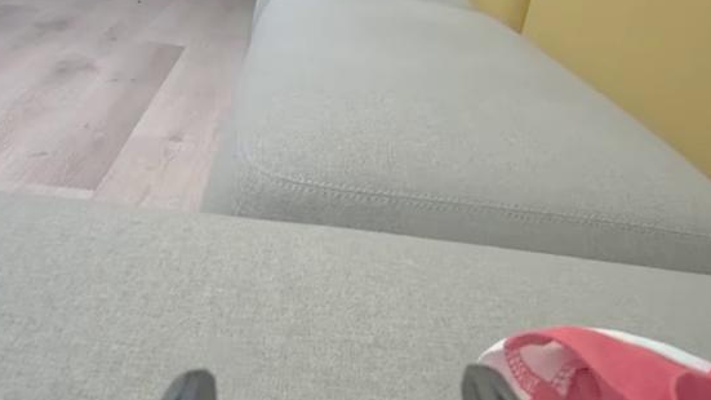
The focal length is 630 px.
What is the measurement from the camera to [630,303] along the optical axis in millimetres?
362

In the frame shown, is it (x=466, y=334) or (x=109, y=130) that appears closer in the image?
(x=466, y=334)

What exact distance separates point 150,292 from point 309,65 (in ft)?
1.831

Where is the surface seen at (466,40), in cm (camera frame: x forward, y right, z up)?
(110.4, 17.9, 25.2)

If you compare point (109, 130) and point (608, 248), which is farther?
point (109, 130)

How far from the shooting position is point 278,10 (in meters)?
1.225

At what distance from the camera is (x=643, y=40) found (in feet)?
3.415

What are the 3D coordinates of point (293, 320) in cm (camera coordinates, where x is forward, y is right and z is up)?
(29.4, -2.9, -5.7)

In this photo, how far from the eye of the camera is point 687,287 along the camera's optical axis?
0.405 m

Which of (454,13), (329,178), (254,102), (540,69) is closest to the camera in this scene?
(329,178)

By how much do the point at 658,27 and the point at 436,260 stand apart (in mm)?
785

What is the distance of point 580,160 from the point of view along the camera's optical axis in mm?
661

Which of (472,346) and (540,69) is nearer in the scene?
(472,346)

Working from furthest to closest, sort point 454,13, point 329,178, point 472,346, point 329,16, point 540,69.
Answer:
1. point 454,13
2. point 329,16
3. point 540,69
4. point 329,178
5. point 472,346

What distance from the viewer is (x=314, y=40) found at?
3.114 feet

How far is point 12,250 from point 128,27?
2298mm

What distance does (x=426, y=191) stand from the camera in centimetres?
58.4

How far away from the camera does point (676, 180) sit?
687 mm

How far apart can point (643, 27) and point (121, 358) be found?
1.017m

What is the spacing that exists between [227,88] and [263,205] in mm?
1462

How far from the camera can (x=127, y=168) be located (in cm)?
133.1

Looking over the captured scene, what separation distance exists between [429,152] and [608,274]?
0.254 metres

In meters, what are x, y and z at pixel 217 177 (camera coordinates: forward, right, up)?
(0.636, -0.136, 0.021)
